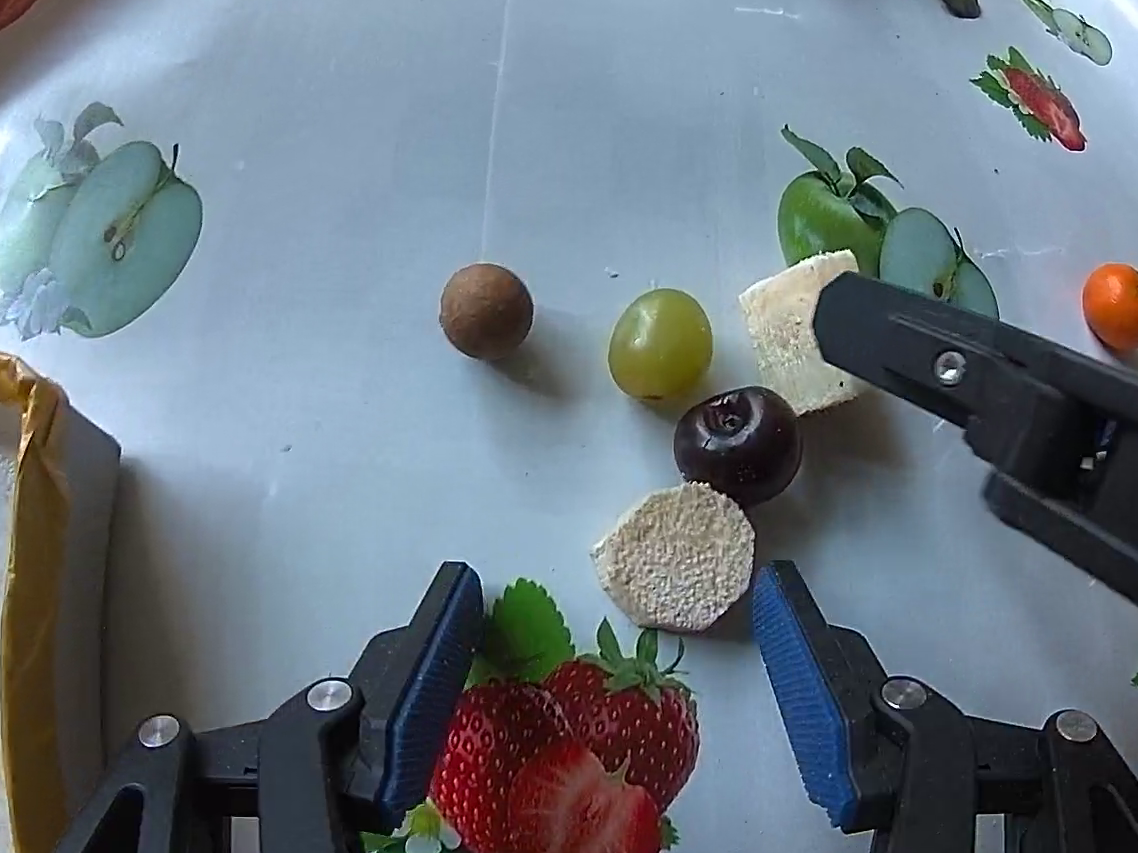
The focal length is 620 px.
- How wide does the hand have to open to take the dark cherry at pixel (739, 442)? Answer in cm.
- 2.7cm
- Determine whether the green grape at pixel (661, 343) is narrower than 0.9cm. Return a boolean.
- False
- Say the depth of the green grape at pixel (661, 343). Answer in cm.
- 13.3cm
